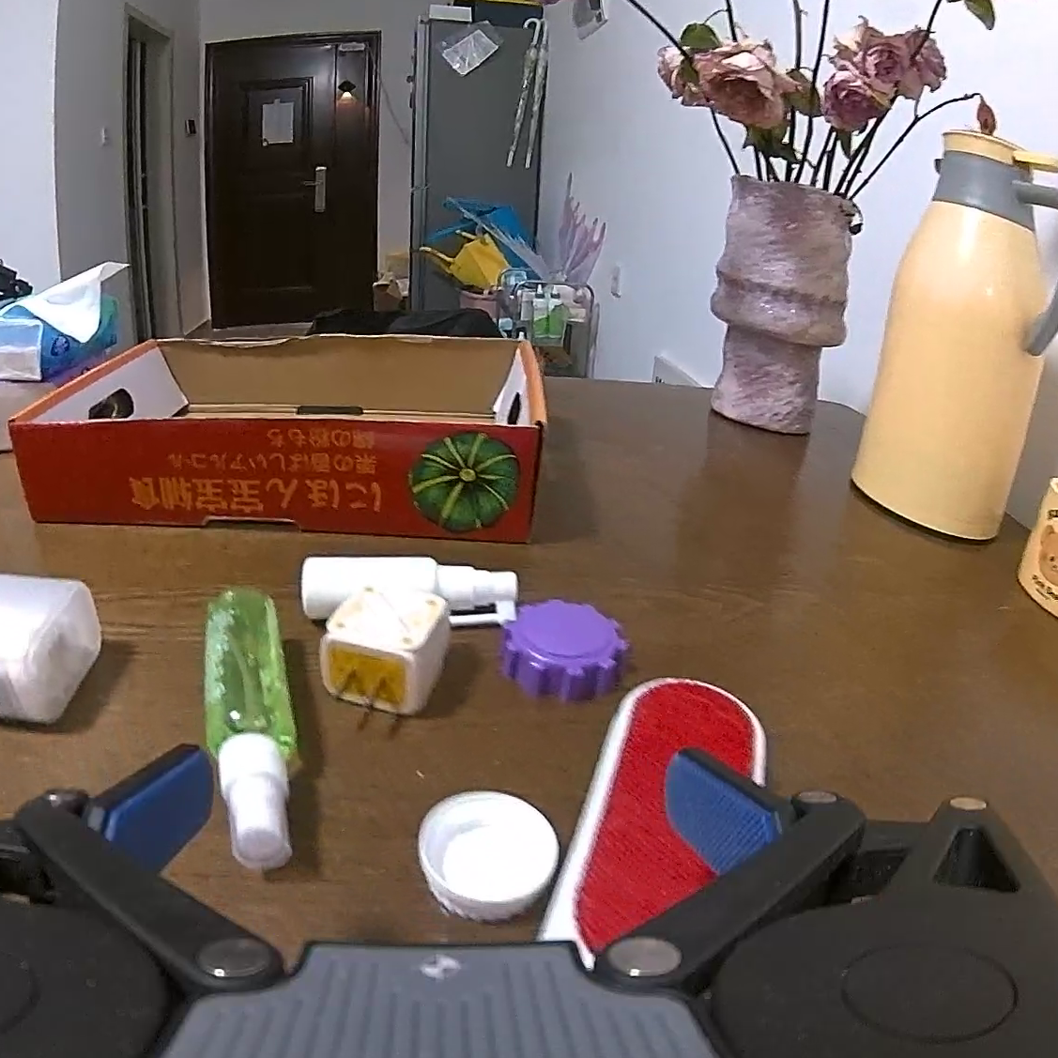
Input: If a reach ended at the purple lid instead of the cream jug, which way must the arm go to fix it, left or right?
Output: right
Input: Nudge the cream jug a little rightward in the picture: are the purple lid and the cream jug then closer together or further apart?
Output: further apart
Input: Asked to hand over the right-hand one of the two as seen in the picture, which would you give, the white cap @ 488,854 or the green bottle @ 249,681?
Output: the white cap
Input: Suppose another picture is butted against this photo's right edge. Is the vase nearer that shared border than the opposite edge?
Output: yes
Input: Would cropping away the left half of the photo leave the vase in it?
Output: yes
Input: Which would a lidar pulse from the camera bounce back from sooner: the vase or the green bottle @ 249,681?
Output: the green bottle
